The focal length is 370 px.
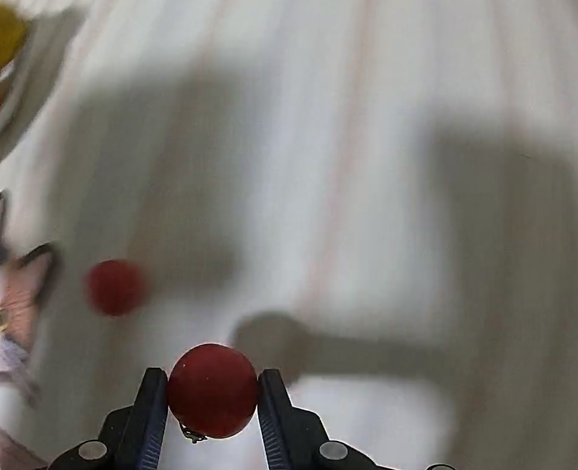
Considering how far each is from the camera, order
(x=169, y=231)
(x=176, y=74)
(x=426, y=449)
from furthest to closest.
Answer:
1. (x=176, y=74)
2. (x=169, y=231)
3. (x=426, y=449)

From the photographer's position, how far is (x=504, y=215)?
0.15m

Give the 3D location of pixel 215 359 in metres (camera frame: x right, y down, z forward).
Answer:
(-0.023, 0.039, 0.111)

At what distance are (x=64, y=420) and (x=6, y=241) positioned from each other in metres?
0.12

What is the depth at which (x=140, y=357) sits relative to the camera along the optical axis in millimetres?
154

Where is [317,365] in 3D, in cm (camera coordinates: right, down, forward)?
(1.3, 5.2, 14.4)

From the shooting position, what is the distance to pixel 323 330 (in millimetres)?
147

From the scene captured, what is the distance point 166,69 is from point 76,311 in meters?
0.14

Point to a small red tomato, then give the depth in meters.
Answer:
(211, 398), 0.104 meters

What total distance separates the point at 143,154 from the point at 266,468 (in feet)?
0.53

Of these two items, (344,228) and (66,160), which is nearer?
(344,228)

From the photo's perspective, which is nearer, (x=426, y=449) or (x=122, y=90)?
(x=426, y=449)

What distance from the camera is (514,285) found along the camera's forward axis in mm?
141

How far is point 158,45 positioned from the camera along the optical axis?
193 mm

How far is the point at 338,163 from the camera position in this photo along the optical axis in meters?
0.16

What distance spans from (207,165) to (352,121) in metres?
0.07

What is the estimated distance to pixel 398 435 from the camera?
0.13 m

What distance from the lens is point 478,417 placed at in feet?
0.43
